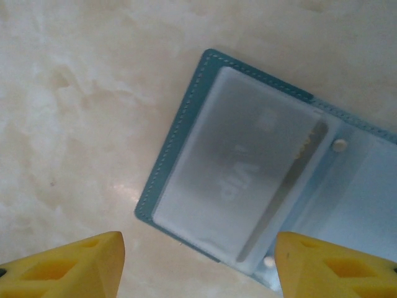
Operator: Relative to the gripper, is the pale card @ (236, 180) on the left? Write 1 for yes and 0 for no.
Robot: 0
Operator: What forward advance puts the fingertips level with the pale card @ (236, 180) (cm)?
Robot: 3.9 centimeters forward.
